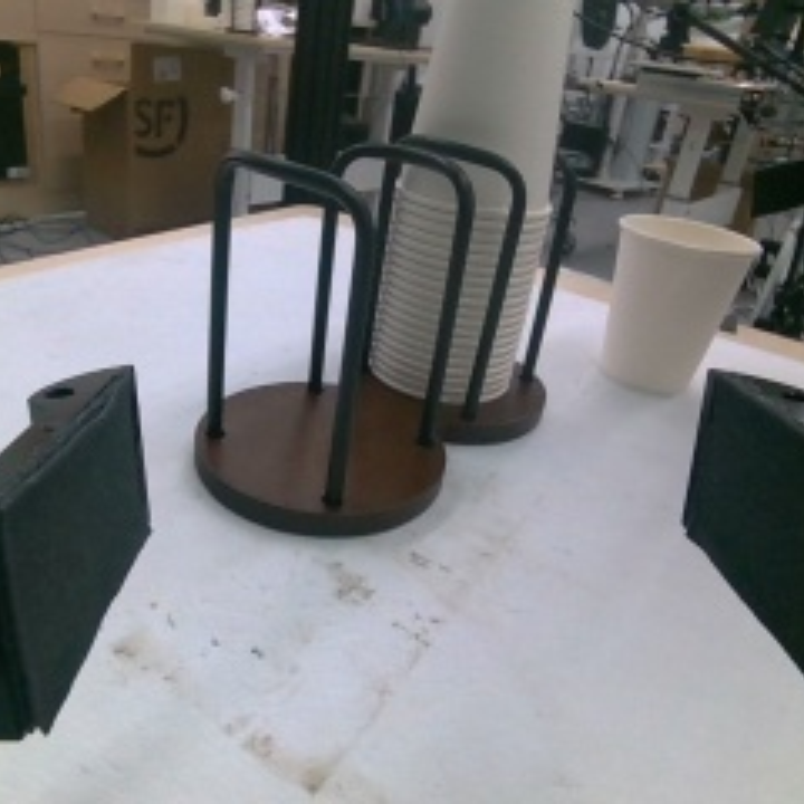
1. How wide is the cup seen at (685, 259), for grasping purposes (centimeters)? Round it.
6 centimeters
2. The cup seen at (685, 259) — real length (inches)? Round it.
4 inches
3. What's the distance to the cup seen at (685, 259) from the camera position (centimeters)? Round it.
39 centimeters
